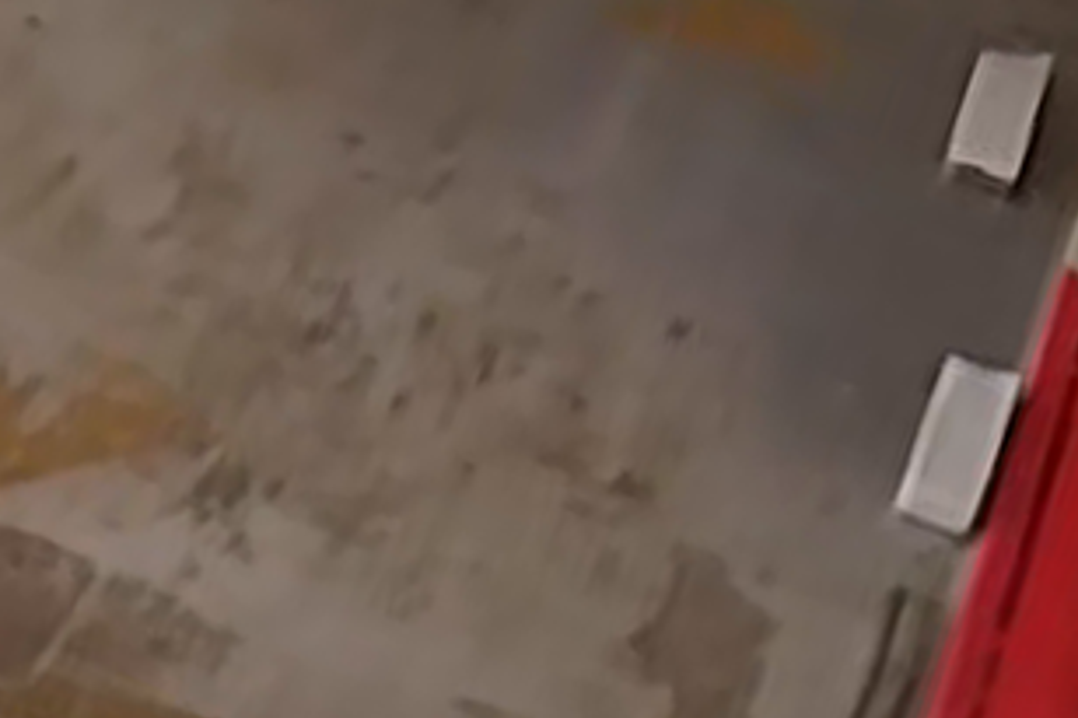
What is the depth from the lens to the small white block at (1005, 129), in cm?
42.3
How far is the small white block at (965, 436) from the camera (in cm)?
38.8
